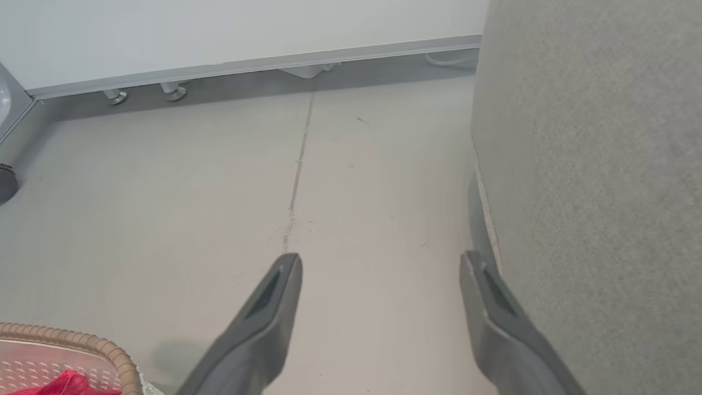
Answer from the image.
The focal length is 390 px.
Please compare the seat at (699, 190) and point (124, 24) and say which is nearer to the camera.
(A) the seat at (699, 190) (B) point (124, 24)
A
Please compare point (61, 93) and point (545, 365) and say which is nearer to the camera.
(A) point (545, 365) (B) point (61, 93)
A
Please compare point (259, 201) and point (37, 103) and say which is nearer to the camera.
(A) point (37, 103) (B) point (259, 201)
B
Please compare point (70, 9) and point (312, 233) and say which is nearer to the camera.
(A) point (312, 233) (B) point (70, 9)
A
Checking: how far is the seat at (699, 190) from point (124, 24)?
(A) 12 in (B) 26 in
B
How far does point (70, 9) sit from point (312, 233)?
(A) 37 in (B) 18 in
B
